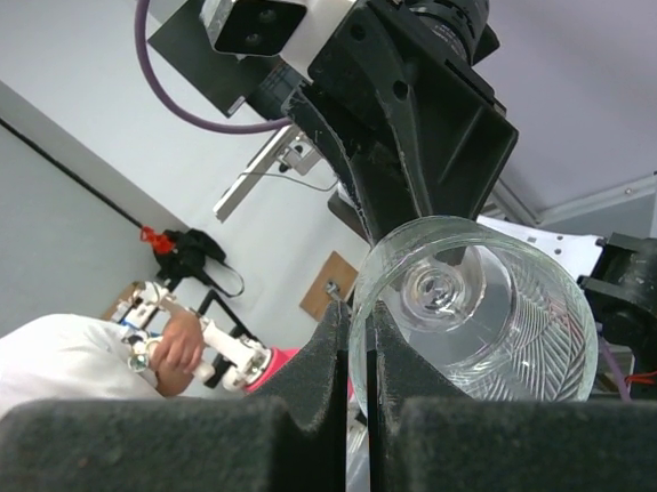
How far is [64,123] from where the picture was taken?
2368 mm

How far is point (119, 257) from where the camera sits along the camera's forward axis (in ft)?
8.568

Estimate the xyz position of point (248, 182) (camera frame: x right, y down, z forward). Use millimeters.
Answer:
(-187, -151, 1198)

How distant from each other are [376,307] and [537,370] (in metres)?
0.057

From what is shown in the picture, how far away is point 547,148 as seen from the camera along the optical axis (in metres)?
0.724

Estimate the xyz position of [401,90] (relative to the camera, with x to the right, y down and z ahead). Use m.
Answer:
(0.034, -0.071, 0.225)

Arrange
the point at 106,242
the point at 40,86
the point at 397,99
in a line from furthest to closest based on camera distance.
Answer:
the point at 106,242
the point at 40,86
the point at 397,99

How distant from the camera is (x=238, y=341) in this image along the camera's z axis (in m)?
1.085

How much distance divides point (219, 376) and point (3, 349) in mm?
402

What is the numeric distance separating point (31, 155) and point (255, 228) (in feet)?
3.688

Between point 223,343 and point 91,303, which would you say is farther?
point 91,303

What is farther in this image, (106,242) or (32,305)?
(106,242)

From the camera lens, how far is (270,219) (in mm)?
2836

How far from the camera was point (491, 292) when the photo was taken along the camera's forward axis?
15.8cm

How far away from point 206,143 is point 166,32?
66.72 inches

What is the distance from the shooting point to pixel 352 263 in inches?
120.88

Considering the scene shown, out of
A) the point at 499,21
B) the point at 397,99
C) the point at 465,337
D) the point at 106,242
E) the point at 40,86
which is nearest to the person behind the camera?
the point at 465,337

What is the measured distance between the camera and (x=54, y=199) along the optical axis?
2.509 m

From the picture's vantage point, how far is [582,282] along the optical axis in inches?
17.03

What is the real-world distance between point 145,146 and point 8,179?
629 millimetres

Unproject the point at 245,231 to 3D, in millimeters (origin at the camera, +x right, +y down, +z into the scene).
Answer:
(-448, -79, 2745)

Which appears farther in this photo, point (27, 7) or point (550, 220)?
point (27, 7)
